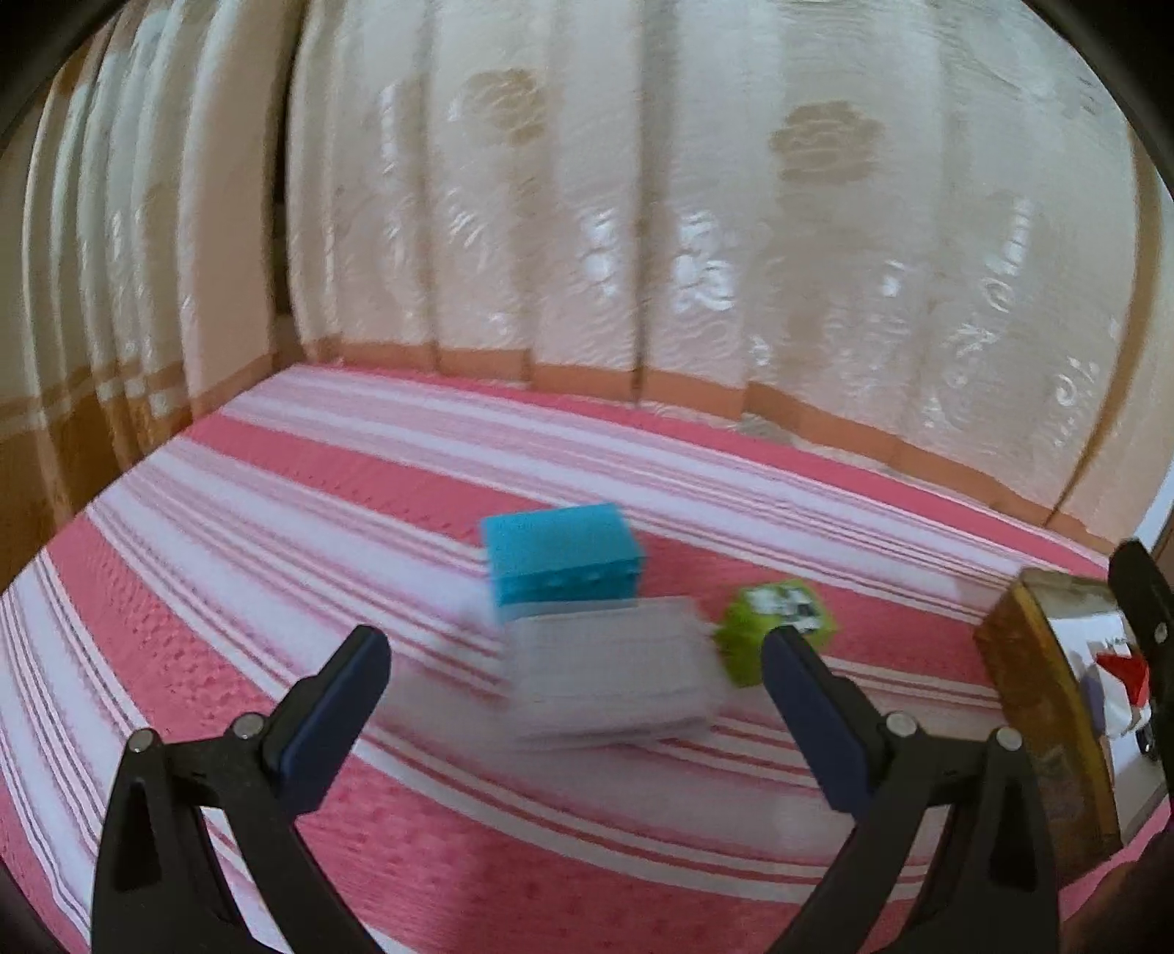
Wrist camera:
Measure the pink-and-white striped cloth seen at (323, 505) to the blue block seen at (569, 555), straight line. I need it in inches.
About 6.3 inches
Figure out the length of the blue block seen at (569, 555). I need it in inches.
About 2.4 inches
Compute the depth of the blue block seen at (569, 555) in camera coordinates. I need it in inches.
About 7.1 inches
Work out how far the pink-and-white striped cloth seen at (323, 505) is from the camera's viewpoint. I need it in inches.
About 9.5 inches
